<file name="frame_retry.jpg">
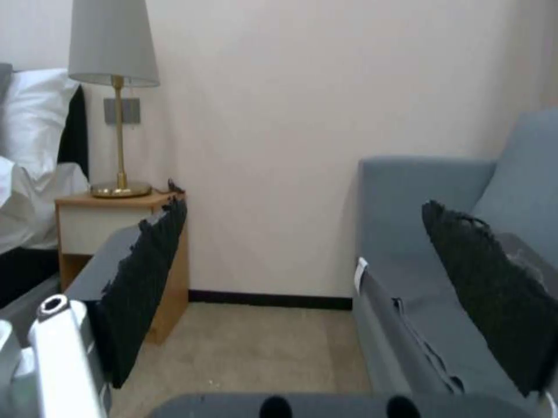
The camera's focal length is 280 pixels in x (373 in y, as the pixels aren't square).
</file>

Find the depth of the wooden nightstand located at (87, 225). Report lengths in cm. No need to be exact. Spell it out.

one hundred seven centimetres

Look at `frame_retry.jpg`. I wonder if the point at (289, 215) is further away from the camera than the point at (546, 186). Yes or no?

yes

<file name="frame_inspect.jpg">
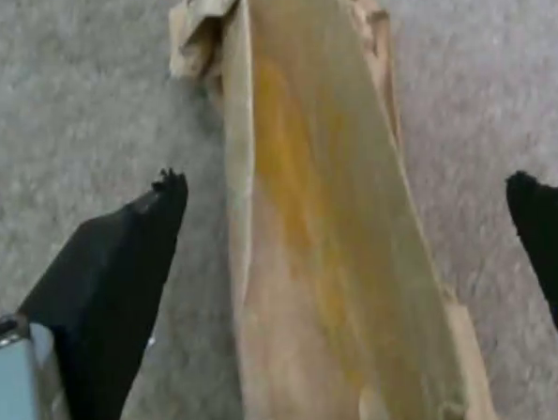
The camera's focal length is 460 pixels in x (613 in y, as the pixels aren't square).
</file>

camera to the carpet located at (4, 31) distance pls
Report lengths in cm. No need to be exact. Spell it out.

eighteen centimetres

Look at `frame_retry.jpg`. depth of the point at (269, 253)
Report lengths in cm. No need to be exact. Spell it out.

one hundred forty centimetres

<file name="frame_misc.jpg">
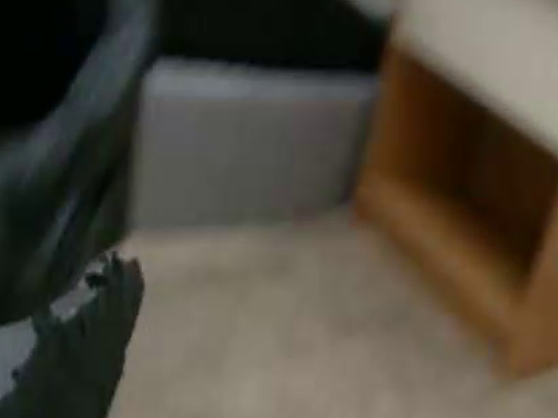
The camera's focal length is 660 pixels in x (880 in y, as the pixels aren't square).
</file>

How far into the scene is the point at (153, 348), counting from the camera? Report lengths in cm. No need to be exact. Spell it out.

eighty-one centimetres

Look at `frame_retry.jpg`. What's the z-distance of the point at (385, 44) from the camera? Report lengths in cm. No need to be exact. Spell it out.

one hundred twenty-four centimetres

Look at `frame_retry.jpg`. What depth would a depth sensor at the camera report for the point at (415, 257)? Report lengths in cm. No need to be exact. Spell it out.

one hundred ten centimetres

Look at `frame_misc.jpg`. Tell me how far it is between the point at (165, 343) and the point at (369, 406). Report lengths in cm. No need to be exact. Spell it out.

twenty-six centimetres

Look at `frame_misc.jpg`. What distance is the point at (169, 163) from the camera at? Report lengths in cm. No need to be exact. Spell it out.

ninety-seven centimetres

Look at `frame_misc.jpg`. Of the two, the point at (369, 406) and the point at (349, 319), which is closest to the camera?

the point at (369, 406)

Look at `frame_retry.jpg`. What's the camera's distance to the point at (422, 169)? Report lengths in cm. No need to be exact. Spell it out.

one hundred fifteen centimetres

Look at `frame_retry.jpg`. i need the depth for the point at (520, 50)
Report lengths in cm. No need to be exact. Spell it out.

one hundred twenty-one centimetres

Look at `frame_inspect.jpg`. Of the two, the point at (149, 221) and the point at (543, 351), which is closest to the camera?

the point at (149, 221)

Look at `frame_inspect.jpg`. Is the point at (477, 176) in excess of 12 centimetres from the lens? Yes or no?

yes

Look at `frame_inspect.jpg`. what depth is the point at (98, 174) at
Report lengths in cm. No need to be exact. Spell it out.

seventeen centimetres

